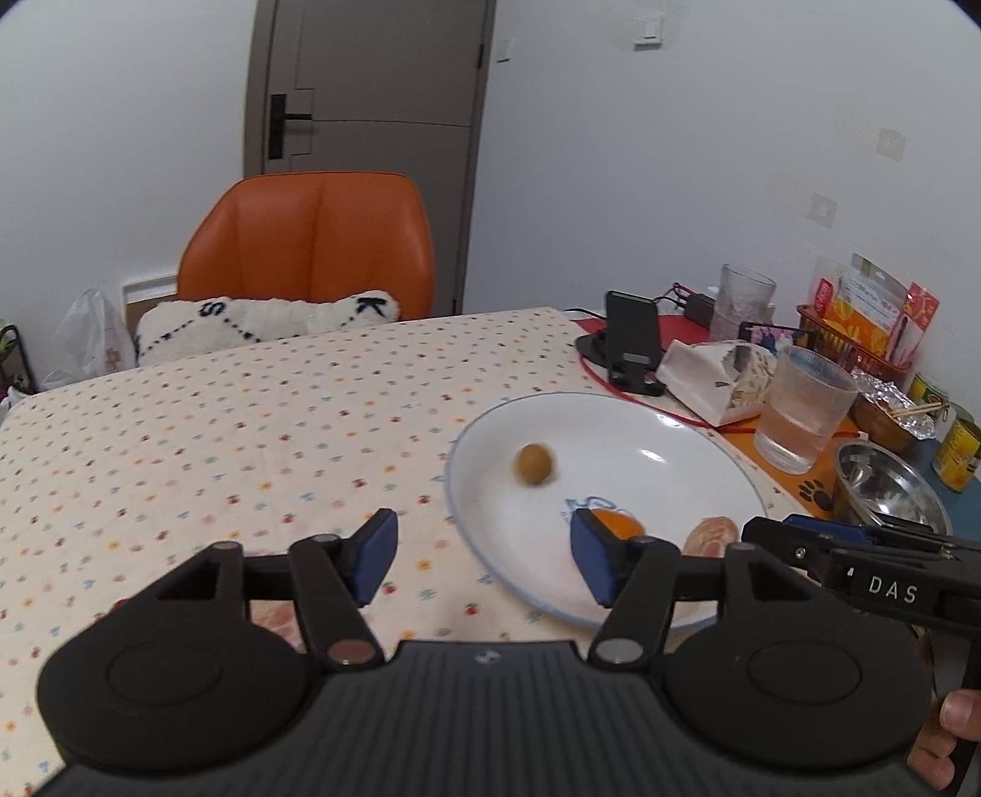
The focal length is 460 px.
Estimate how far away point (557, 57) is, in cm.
107.9
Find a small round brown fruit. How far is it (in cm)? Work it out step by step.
Position in the image: (533, 463)
Edges: (520, 478), (548, 450)
Span in pixels = √((548 − 520)² + (478 − 450)²) = 40 px
Physical span ≈ 2.6 cm
Depth = focal length × physical span ÷ span in pixels = 460 × 2.6 ÷ 40 = 29.9 cm
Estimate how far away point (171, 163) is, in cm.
107.5
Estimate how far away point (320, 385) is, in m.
0.391
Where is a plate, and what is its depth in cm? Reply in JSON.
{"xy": [621, 455], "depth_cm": 32.7}
